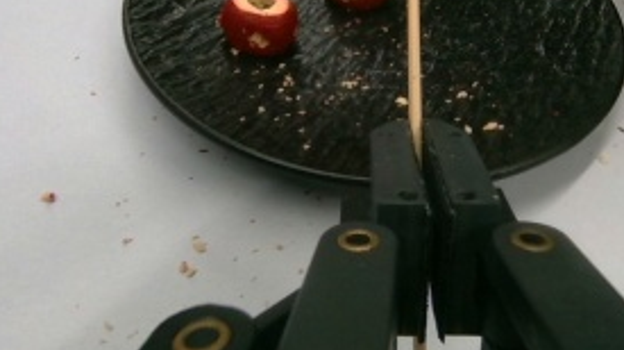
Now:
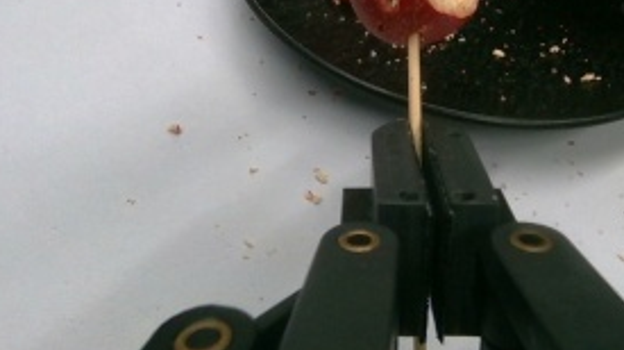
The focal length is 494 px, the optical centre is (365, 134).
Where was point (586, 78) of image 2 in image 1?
[488, 127]
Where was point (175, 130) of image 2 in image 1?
[49, 198]
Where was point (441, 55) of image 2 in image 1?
[339, 106]
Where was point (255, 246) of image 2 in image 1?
[116, 328]
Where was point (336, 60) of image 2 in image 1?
[216, 120]
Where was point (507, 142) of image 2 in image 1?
hidden
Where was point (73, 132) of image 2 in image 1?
out of view
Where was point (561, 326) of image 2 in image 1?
on the gripper
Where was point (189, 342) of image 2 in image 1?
on the gripper
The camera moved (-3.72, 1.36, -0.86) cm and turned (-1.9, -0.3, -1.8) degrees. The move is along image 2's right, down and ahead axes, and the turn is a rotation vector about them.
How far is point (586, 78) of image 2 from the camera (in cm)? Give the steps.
Same point in image 1: (488, 127)
Lens distortion: small
Corrected for the turn = (488, 127) rotated by (1.9, 0.3, 1.8) degrees = (491, 115)
Shift in x = 491 − 586 = -95 px
Pixels from centre = 491 − 365 = 126 px
Depth = (focal length × move right − pixels from centre × move ahead) ÷ shift = (494 × (-3.72) − 126 × (-0.86)) ÷ (-95) = (-1837.68 − (-108.36)) ÷ (-95) = -1729.32 ÷ (-95) = 18.2 cm
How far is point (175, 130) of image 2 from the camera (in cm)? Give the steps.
Same point in image 1: (49, 198)
Lens distortion: small
Corrected for the turn = (49, 198) rotated by (1.9, 0.3, 1.8) degrees = (52, 171)
Shift in x = 52 − 175 = -123 px
Pixels from centre = 52 − 365 = -313 px
Depth = (focal length × move right − pixels from centre × move ahead) ÷ shift = (494 × (-3.72) − (-313) × (-0.86)) ÷ (-123) = (-1837.68 − 269.18) ÷ (-123) = -2106.86 ÷ (-123) = 17.1 cm
